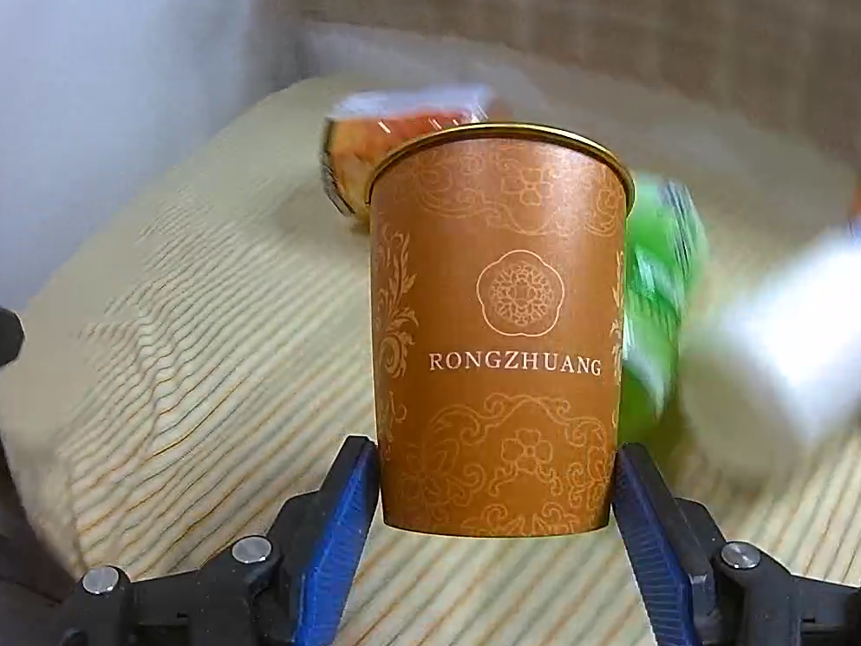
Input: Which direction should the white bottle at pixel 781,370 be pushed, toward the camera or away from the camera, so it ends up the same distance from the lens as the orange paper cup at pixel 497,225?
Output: Toward the camera.
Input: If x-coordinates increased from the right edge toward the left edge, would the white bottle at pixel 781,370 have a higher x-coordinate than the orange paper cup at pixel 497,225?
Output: No.
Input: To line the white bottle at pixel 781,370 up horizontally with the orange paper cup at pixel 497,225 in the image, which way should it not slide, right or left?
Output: Right.
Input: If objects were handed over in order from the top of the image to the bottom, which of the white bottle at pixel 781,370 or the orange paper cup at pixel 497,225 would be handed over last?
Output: The white bottle.
